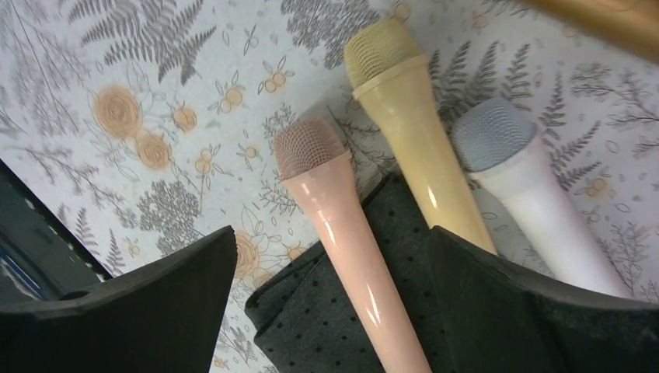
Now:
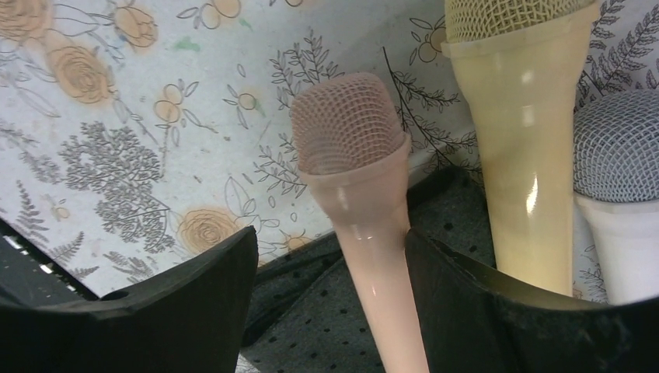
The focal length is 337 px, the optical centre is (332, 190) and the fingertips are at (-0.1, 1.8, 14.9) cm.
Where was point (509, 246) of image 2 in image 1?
[433, 216]
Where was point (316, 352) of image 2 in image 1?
[320, 346]
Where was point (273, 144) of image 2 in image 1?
[270, 178]
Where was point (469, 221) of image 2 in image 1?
[406, 208]
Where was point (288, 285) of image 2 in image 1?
[291, 285]
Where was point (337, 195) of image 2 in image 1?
[303, 189]
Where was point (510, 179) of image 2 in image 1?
[414, 165]
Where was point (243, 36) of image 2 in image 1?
[245, 113]
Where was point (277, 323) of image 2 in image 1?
[282, 311]
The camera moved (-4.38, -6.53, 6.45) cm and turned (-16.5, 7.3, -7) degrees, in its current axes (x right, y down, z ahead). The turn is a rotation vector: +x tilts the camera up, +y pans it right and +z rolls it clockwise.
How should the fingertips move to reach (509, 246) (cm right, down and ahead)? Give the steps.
Match in image 1: (433, 216)
Lens distortion: small
With the camera's turn undone = (433, 216) rotated by (16.5, -7.3, 7) degrees = (391, 128)
Disparity in x = 391 − 509 = -118 px
Pixels from centre = 391 − 332 = 59 px
Depth = (focal length × move right − pixels from centre × move ahead) ÷ disparity = (337 × (-4.38) − 59 × 6.45) ÷ (-118) = (-1476.06 − 380.55) ÷ (-118) = -1856.61 ÷ (-118) = 15.7 cm
Right of the camera = (x − centre x) × depth ÷ focal length = (509 − 332) × 15.7 ÷ 337 = 8.2 cm
Down from the camera = (y − centre y) × depth ÷ focal length = (246 − 190) × 15.7 ÷ 337 = 2.6 cm
Offset = (right, down, depth) − fingertips = (8.2, 2.6, 15.7) − (-0.1, 1.8, 14.9) = (8.3, 0.8, 0.8) cm
Between the fingers? no
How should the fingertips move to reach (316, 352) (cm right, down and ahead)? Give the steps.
Match in image 1: (320, 346)
Lens distortion: small
With the camera's turn undone = (320, 346) rotated by (16.5, -7.3, 7) degrees = (267, 236)
Disparity in y = 236 − 352 = -116 px
Pixels from centre = 236 − 190 = 46 px
Depth = (focal length × move down − pixels from centre × move ahead) ÷ disparity = (337 × (-6.53) − 46 × 6.45) ÷ (-116) = (-2200.61 − 296.7) ÷ (-116) = -2497.31 ÷ (-116) = 21.5 cm
Right of the camera = (x − centre x) × depth ÷ focal length = (316 − 332) × 21.5 ÷ 337 = -1.0 cm
Down from the camera = (y − centre y) × depth ÷ focal length = (352 − 190) × 21.5 ÷ 337 = 10.3 cm
Offset = (right, down, depth) − fingertips = (-1.0, 10.3, 21.5) − (-0.1, 1.8, 14.9) = (-0.9, 8.5, 6.6) cm
Between the fingers? no
